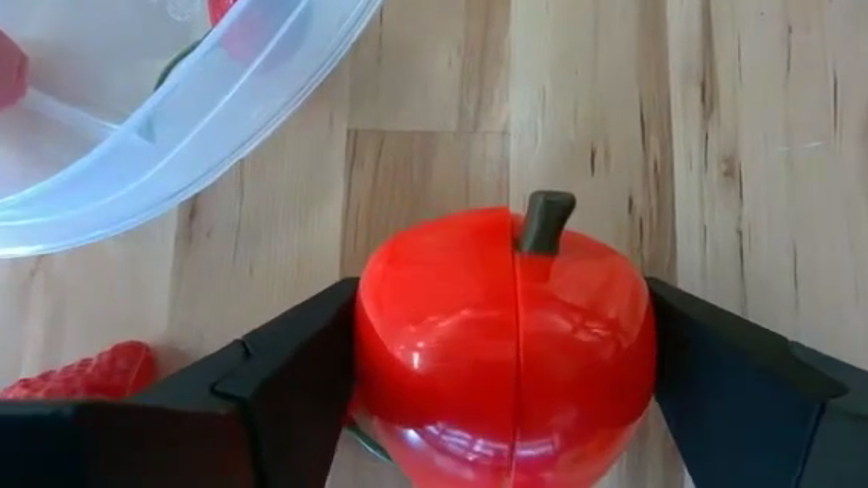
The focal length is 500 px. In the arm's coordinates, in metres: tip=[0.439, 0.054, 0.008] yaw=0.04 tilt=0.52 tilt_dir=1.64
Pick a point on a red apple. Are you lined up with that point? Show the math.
Red apple: at (505, 343)
Going straight down, the gripper lands at: (509, 303)
Gap right in the picture ~ -0.003 m
Gap up in the picture ~ -0.006 m
Picture right, in the arm's axes = (cos(yaw), sin(yaw)) = (cos(0.04), sin(0.04)) = (0.999, 0.040)
Picture up, in the arm's axes = (-sin(yaw), cos(yaw)) = (-0.040, 0.999)
Move = gap right * picture right + gap up * picture up = -0.003 * (0.999, 0.040) + (-0.006) * (-0.040, 0.999) = (-0.003, -0.006) m
New position = tip + move = (0.439, 0.054) + (-0.003, -0.006) = (0.436, 0.048) m
Length of the move = sqrt((-0.003)**2 + (-0.006)**2) = 0.007 m
Lined up (within 0.02 m)? 0.007 < 0.02, so yes
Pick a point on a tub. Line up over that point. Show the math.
Tub: at (200, 106)
Going straight down, the gripper lands at: (509, 303)
Gap right in the picture ~ -0.056 m
Gap up in the picture ~ 0.034 m
Picture right, in the arm's axes = (cos(yaw), sin(yaw)) = (cos(0.04), sin(0.04)) = (0.999, 0.040)
Picture up, in the arm's axes = (-sin(yaw), cos(yaw)) = (-0.040, 0.999)
Move = gap right * picture right + gap up * picture up = -0.056 * (0.999, 0.040) + 0.034 * (-0.040, 0.999) = (-0.057, 0.032) m
New position = tip + move = (0.439, 0.054) + (-0.057, 0.032) = (0.382, 0.086) m
Length of the move = sqrt((-0.057)**2 + 0.032**2) = 0.065 m
Lined up before the move (within 0.02 m)? 0.065 >= 0.02, so no
